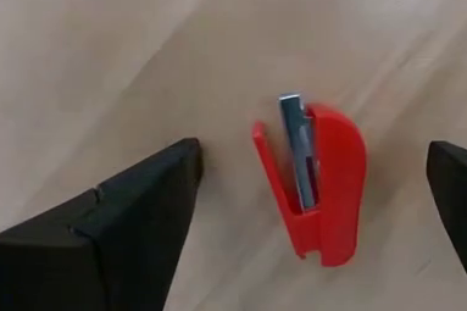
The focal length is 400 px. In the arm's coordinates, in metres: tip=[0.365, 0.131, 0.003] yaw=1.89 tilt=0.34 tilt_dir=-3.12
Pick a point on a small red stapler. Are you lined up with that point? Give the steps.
Small red stapler: pixel (312, 178)
Spot straight below the gripper: (315, 166)
Offset right in the image ≈ -0.004 m
Offset up in the image ≈ 0.000 m
Image right, in the arm's axes = (cos(yaw), sin(yaw)) = (cos(1.89), sin(1.89)) = (-0.314, 0.949)
Image up, in the arm's axes = (-sin(yaw), cos(yaw)) = (-0.949, -0.314)
Move = offset right × image right + offset up × image up = -0.004 × (-0.314, 0.949) + 0.000 × (-0.949, -0.314) = (0.001, -0.004) m
Goal = tip + move = (0.365, 0.131) + (0.001, -0.004) = (0.366, 0.127) m
Distance to move = √(0.001² + (-0.004)²) = 0.004 m
Lined up (within 0.02 m)? 0.004 < 0.02, so yes
